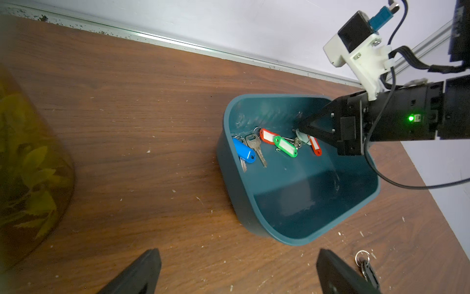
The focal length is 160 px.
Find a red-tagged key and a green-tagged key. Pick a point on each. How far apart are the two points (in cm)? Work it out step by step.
Red-tagged key: pixel (266, 136), depth ~ 27.4 cm
Green-tagged key: pixel (281, 143), depth ~ 27.7 cm
Difference across the image ~ 2.7 cm
Depth difference = 27.7 - 27.4 = 0.3 cm
Total distance = sqrt(difference across the image**2 + depth difference**2) = sqrt(2.7**2 + 0.3**2) = 2.7 cm
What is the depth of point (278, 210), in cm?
23.8
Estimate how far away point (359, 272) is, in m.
0.260
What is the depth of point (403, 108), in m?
0.175
